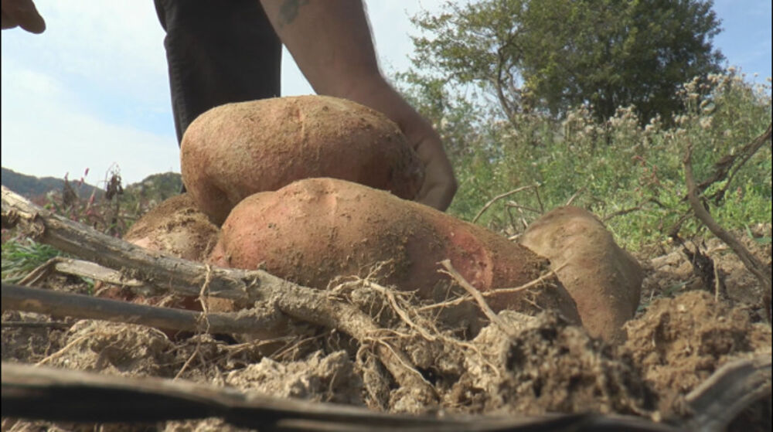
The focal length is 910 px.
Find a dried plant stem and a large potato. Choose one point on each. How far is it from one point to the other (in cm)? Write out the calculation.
Dried plant stem: at (476, 297), depth ≈ 58.8 cm
Large potato: at (371, 237), depth ≈ 62.9 cm
Difference across the image ≈ 7.8 cm
Depth difference = 62.9 - 58.8 = 4.1 cm
Straight-line distance = sqrt(difference across the image^2 + depth difference^2) = sqrt(7.8^2 + 4.1^2) = 8.8 cm
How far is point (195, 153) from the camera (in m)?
0.728
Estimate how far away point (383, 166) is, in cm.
74.3
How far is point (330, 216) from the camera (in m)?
0.637
